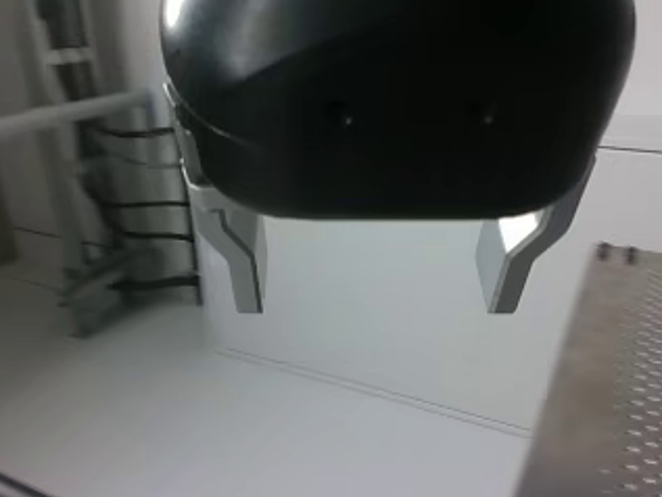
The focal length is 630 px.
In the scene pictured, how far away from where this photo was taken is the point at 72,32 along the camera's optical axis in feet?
5.85

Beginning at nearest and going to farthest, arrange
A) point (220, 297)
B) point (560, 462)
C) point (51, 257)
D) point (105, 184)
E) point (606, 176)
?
point (560, 462) < point (606, 176) < point (220, 297) < point (105, 184) < point (51, 257)

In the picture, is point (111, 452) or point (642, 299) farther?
point (111, 452)

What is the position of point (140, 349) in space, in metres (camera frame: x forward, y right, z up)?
(1.842, -0.554, -0.296)

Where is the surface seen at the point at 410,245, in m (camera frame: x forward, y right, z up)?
(1.426, 0.178, 0.007)

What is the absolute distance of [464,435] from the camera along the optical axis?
1.46 metres

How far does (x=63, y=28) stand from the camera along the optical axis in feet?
5.80

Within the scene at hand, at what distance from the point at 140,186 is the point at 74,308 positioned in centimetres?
42.6

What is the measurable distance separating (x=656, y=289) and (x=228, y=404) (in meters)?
1.15

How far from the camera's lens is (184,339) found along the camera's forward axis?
1.89 meters

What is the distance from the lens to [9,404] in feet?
5.28

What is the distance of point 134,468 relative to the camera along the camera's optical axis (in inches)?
54.20

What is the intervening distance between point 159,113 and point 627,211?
1292 mm

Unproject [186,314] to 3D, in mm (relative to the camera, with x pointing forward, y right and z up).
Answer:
(2042, -466, -213)

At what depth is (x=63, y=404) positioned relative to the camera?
160.1 cm

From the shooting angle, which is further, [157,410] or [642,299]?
[157,410]

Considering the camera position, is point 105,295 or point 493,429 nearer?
point 493,429

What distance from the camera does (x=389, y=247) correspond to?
1451 mm

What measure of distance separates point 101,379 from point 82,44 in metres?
0.93

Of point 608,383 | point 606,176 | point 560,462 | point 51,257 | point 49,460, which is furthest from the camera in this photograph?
point 51,257

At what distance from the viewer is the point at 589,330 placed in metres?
0.59

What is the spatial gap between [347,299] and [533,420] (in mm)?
510

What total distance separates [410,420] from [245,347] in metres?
0.52
